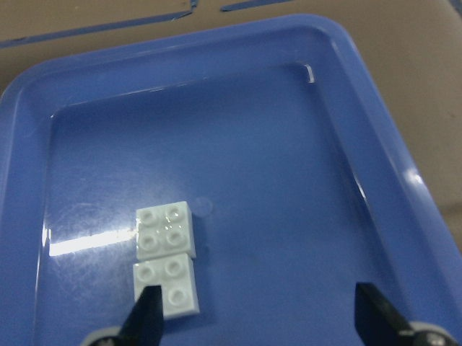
**For the block at column 172, row 272, what's the left/right correction for the gripper? A rough figure will do. Say it as you would aloud.**
Left five centimetres.

**Need depth of the tray at column 257, row 122 from the camera. A rough figure will do. Say it as you would aloud.**
Twenty-six centimetres.

**wrist camera vertical offset from the gripper's centerline to the tray at column 257, row 122
A rough figure will do. Say it as you would aloud.**
Up eight centimetres.

